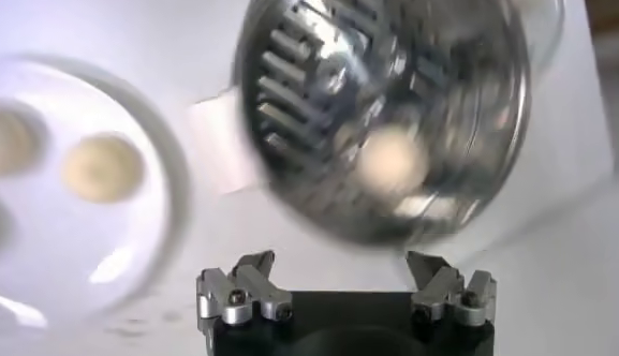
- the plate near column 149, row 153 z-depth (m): 0.45
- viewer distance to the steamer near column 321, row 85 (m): 0.36
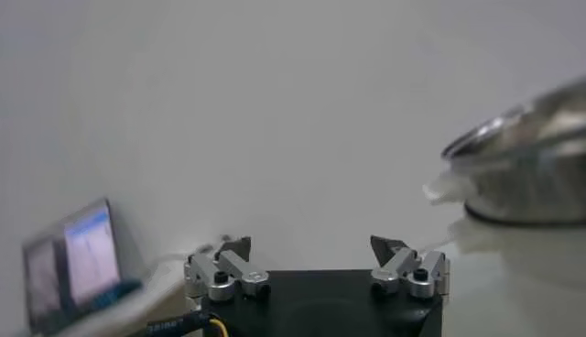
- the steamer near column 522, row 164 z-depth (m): 0.23
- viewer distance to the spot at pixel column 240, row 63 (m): 0.71
